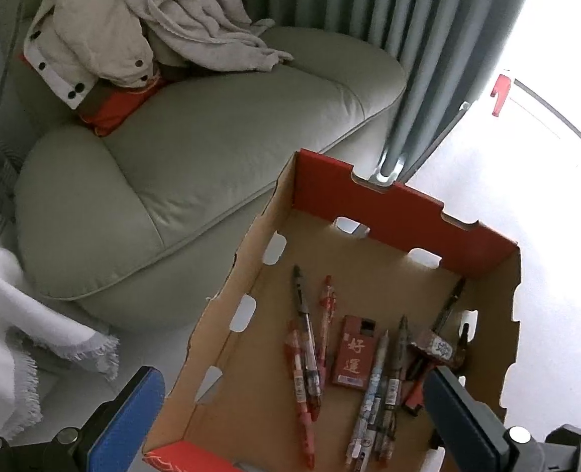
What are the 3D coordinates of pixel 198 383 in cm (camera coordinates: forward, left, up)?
(22.1, 7.6, -11.7)

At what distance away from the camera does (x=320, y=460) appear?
8.31 inches

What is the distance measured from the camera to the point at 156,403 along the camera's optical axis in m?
0.087

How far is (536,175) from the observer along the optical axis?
17.23 inches

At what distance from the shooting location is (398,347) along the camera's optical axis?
251mm

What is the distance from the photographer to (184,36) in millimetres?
568

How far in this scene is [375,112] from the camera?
0.676m

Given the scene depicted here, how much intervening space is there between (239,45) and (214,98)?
18.1 cm

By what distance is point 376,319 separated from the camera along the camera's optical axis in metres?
0.281

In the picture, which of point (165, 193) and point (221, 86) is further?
point (221, 86)

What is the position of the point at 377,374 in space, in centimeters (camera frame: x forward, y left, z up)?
(24.5, -7.7, -12.0)

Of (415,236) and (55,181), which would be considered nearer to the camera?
(415,236)

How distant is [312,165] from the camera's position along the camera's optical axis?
0.923 ft

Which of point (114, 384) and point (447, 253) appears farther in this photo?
point (114, 384)

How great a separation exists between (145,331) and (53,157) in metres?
0.417

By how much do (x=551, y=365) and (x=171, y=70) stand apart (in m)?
0.918

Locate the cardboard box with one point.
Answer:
(251,260)

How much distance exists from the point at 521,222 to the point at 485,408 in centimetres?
42.7
